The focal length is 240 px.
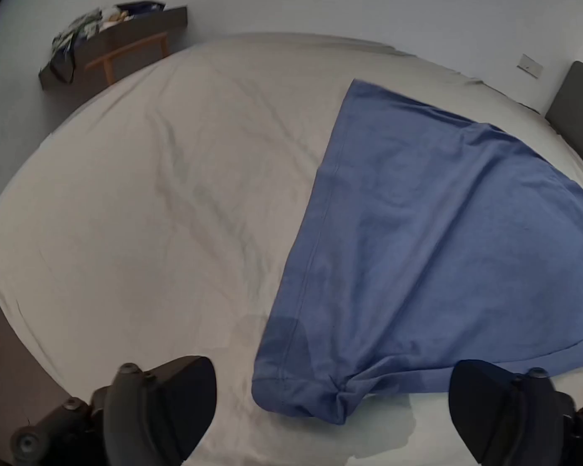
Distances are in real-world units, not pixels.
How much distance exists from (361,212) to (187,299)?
166 millimetres

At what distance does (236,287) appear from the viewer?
0.171 m

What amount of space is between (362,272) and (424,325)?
0.066 metres

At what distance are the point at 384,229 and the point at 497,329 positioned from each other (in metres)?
0.143

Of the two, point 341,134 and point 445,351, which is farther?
point 341,134

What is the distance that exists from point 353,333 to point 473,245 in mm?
159

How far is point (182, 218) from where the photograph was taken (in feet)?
0.682

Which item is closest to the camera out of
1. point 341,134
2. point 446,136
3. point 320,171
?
point 320,171

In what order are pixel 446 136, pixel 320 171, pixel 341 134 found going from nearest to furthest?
pixel 320 171 → pixel 341 134 → pixel 446 136

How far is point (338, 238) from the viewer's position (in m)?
0.196

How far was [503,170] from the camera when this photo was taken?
287mm

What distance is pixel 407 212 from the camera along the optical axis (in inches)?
8.51

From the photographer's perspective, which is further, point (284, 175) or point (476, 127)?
point (476, 127)

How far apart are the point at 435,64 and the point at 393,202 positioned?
1.218 m

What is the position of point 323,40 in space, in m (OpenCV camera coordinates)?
(0.096, -0.876, 0.850)

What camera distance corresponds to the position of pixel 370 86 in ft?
1.301

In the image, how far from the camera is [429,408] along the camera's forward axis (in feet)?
0.406

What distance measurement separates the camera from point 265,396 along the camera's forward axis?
129 mm

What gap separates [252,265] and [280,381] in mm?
86

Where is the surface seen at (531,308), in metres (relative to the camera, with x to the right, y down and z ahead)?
(0.239, 0.075, 0.145)

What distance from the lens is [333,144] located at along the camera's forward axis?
279mm

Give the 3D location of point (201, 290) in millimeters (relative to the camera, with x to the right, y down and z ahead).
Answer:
(-70, 42, 171)

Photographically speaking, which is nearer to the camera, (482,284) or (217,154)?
(482,284)
